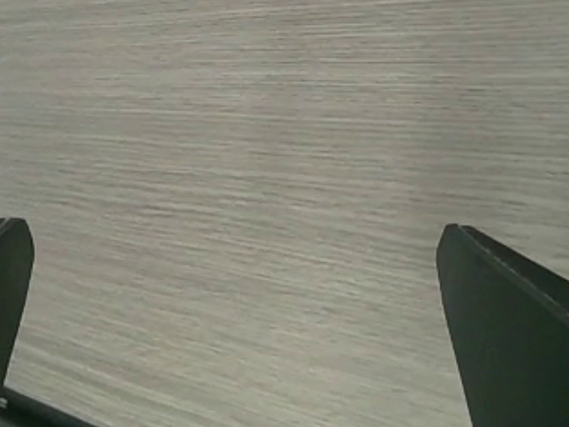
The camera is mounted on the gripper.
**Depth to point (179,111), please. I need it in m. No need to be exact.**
0.36

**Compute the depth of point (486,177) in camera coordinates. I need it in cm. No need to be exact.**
28

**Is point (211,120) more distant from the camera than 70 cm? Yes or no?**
no

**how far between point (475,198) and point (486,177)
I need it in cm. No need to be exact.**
1

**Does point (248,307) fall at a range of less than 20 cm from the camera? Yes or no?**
no

